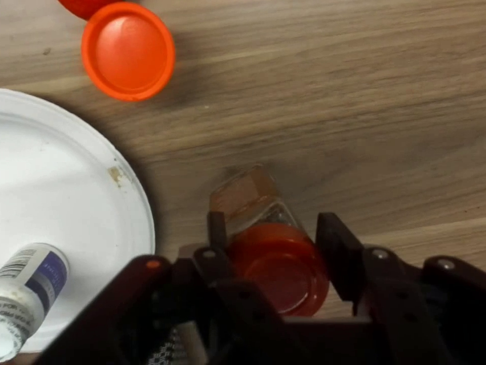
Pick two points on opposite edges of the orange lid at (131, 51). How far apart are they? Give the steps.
Real size ≈ 5.0 cm
Opposite edges: (81, 51), (174, 51)
Apparent size = 174 − 81 = 93 px
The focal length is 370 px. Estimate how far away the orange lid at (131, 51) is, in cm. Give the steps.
Depth = focal length × real size / apparent size = 370 × 5.0 / 93 = 19.9 cm
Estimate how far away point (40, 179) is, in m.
0.280
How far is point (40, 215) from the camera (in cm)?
29.1
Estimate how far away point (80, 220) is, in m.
0.292
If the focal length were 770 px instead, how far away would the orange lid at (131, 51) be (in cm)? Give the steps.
Depth = focal length × real size / apparent size = 770 × 5.0 / 93 = 41.4 cm
